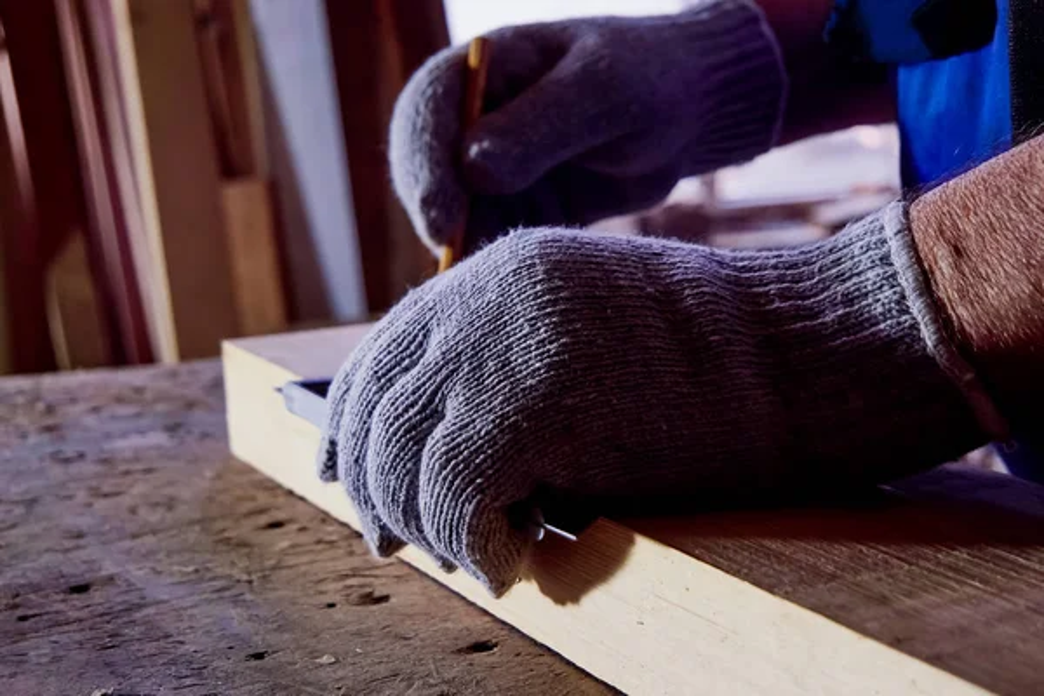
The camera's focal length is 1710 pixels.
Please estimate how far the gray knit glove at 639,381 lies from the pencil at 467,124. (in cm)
About 18.4 cm apart.
